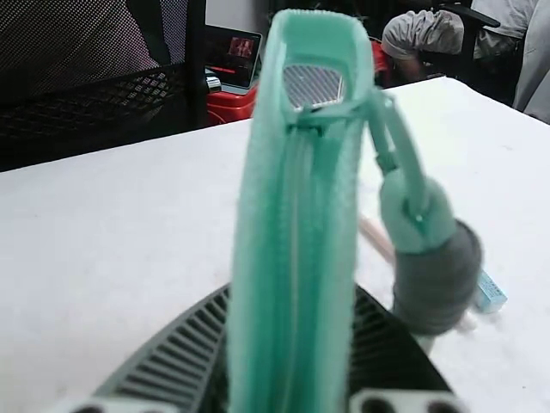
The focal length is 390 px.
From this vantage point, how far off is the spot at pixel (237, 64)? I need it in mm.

1259 millimetres.

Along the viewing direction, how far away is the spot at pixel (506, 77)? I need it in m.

1.511 metres.

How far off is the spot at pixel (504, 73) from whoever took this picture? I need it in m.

1.513 metres.

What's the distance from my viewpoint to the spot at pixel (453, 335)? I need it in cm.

29.3 centimetres.

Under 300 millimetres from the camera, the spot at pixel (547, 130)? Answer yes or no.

No.

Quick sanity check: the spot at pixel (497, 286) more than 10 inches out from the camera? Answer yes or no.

Yes.

